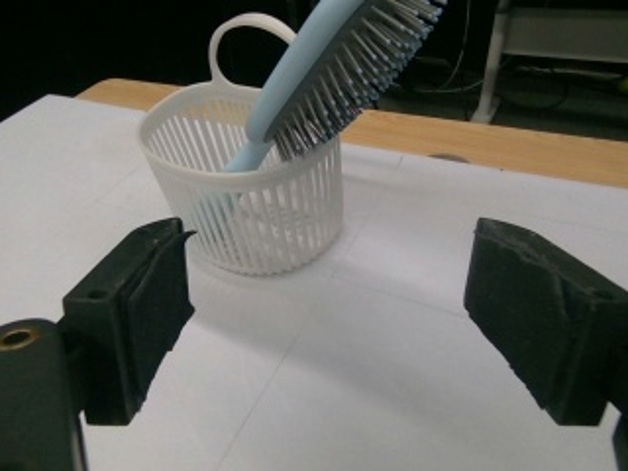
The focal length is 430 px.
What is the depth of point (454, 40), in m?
1.530
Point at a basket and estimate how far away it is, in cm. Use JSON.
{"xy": [263, 214], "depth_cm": 24.8}
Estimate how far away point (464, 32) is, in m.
1.517
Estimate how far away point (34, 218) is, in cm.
38.6
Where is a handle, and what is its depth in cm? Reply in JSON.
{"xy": [263, 22], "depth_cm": 25.6}
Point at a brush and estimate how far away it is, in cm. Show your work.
Position in the image: (354, 48)
Opposite edges: (286, 52), (365, 107)
Apparent span = sqrt((365 - 286)**2 + (107 - 52)**2) = 96 px
True span ~ 4.4 cm
Depth = focal length * true span / apparent span = 430 * 4.4 / 96 = 19.7 cm
